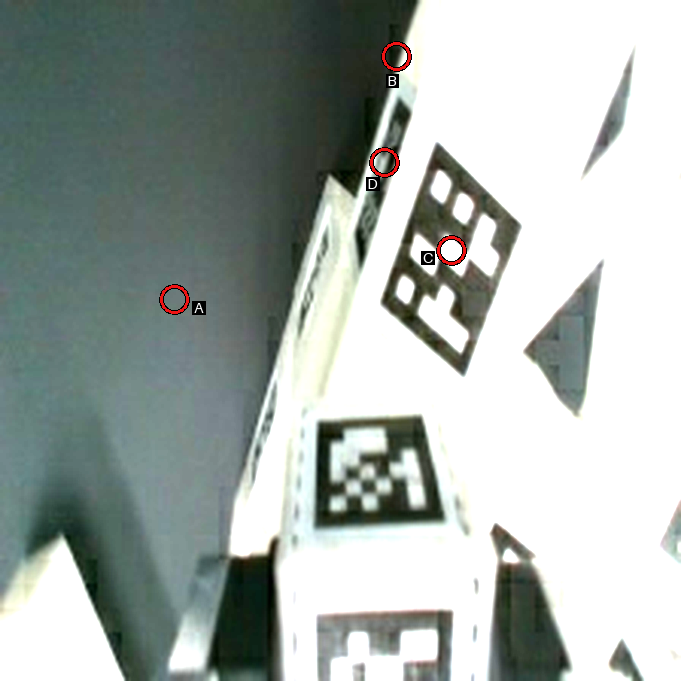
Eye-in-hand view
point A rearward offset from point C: 9.3 cm.
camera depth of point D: 10.8 cm.
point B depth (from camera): 17.7 cm.
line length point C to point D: 2.0 cm.
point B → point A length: 10.1 cm.
